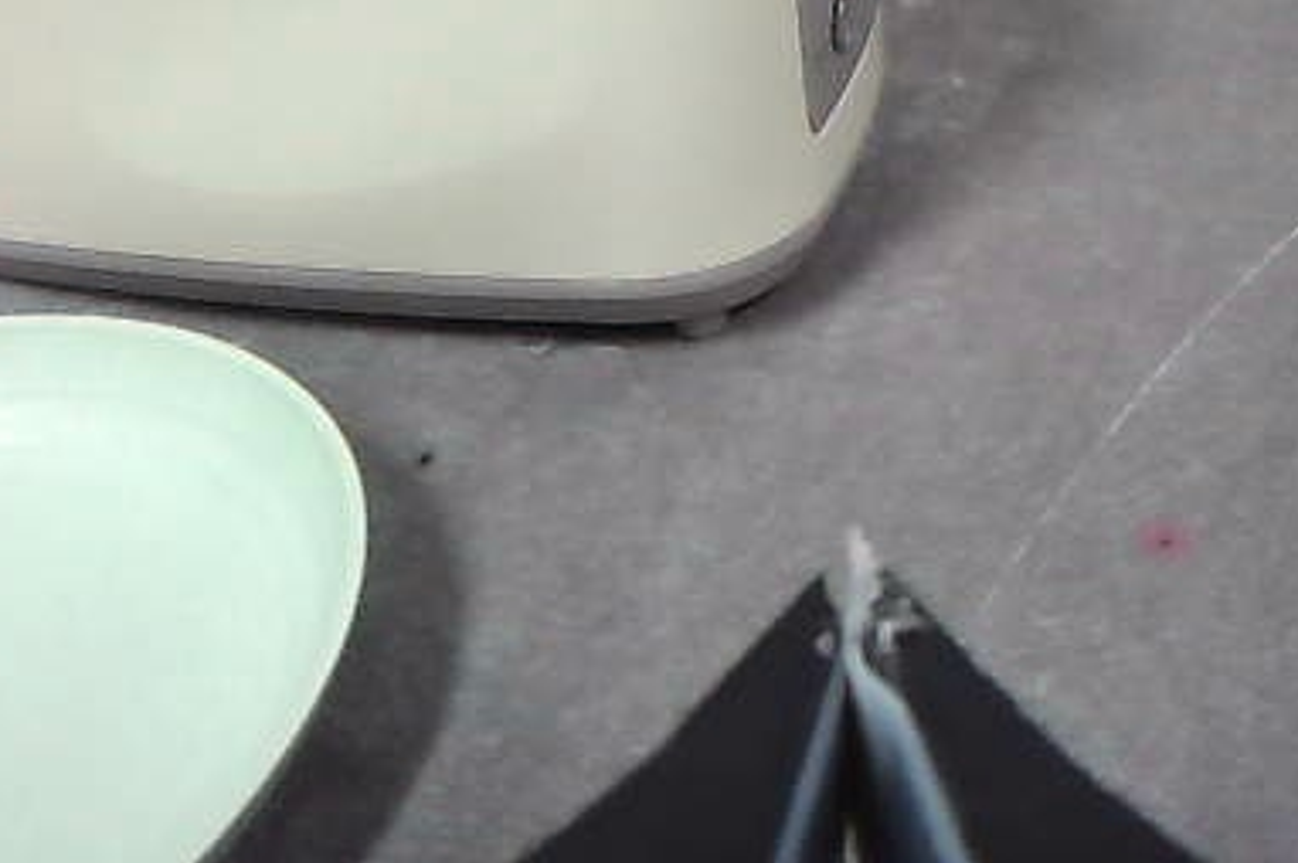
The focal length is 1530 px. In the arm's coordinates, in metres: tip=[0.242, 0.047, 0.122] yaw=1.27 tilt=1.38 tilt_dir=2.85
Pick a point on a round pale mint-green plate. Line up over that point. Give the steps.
Round pale mint-green plate: pixel (56, 545)
Spot straight below the gripper: below the image
Gap right in the image ≈ -0.161 m
Gap up in the image ≈ 0.134 m
Image right, in the arm's axes = (cos(yaw), sin(yaw)) = (cos(1.27), sin(1.27)) = (0.296, 0.955)
Image up, in the arm's axes = (-sin(yaw), cos(yaw)) = (-0.955, 0.296)
Move = gap right × image right + gap up × image up = -0.161 × (0.296, 0.955) + 0.134 × (-0.955, 0.296) = (-0.176, -0.114) m
Goal = tip + move = (0.242, 0.047) + (-0.176, -0.114) = (0.066, -0.067) m
Distance to move = √((-0.176)² + (-0.114)²) = 0.210 m
Lined up already (within 0.02 m)? 0.210 ≥ 0.02, so no
